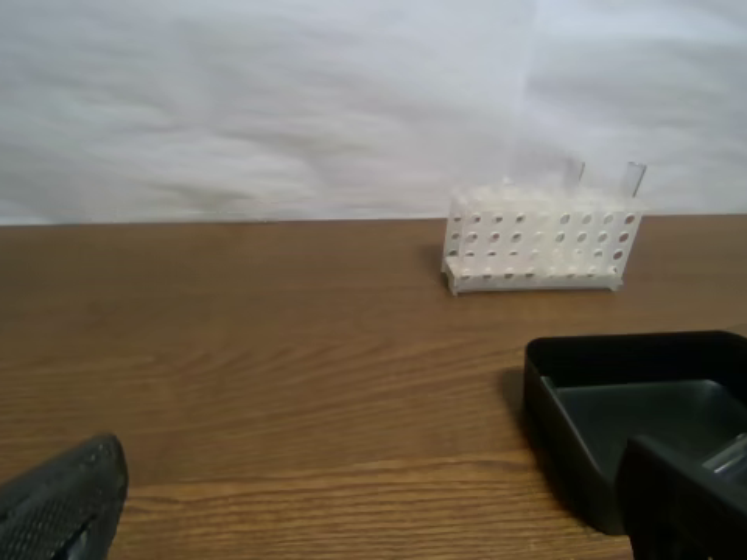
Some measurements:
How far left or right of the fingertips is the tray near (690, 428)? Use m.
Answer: 0.213 meters right.
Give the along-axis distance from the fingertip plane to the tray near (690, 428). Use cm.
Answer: 21.1 centimeters.
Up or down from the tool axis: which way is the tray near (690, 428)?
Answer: Down.
